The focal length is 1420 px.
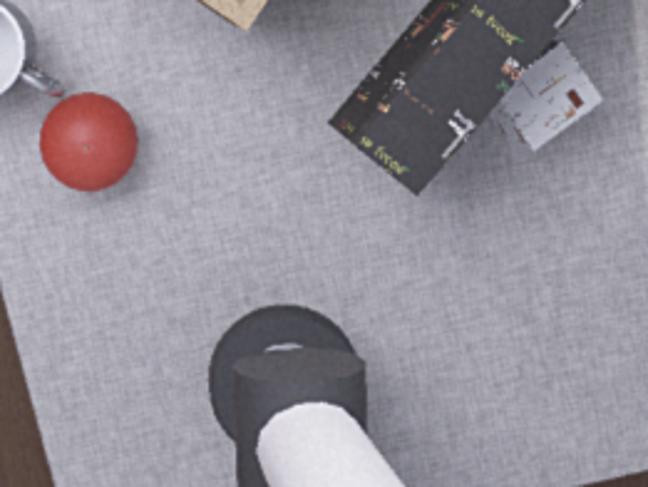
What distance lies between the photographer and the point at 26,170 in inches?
46.21

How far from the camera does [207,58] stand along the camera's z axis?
46.26 inches

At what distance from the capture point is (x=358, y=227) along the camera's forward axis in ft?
3.982

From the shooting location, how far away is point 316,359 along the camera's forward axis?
42.39 inches

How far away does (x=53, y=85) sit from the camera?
3.553ft

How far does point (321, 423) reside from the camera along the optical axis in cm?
97.2
